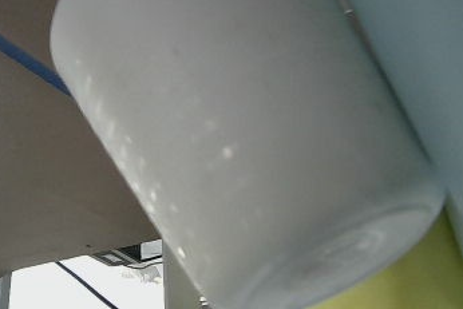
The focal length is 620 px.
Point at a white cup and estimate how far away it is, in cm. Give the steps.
Location: (222, 78)
Endpoints: (123, 174), (355, 35)
Size in pixels = √((355 − 123)² + (174 − 35)²) = 270 px
Actual size ≈ 6.0 cm
Depth = focal length × actual size / size in pixels = 620 × 6.0 / 270 = 13.8 cm
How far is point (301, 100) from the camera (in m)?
0.121
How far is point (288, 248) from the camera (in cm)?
11.7
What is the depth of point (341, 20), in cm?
13.7
